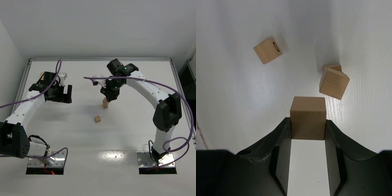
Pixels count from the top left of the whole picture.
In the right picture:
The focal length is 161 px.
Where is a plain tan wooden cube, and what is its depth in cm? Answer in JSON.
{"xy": [307, 110], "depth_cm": 13.0}
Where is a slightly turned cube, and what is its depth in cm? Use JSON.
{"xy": [334, 83], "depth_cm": 19.6}
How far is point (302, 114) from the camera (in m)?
0.131
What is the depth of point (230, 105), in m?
0.314
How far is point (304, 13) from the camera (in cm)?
25.2
